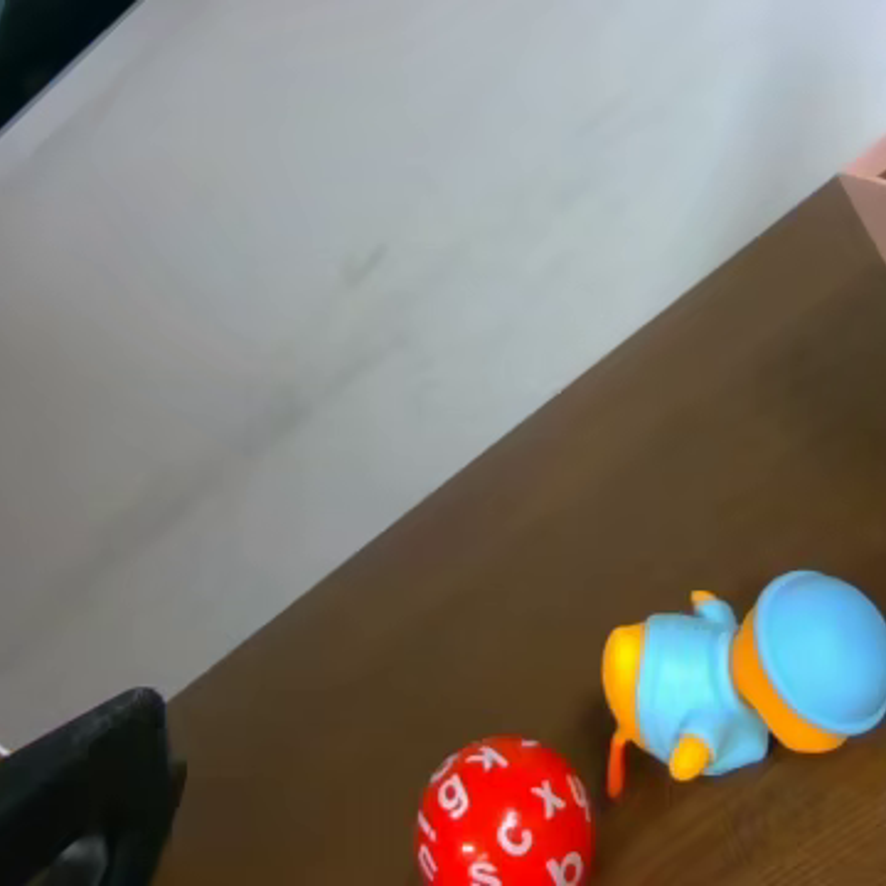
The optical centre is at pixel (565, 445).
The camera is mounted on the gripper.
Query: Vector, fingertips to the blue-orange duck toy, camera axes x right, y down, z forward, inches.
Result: (2.1, 1.9, 7.1)
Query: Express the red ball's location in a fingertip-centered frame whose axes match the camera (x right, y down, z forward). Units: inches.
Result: (-0.7, 3.5, 6.7)
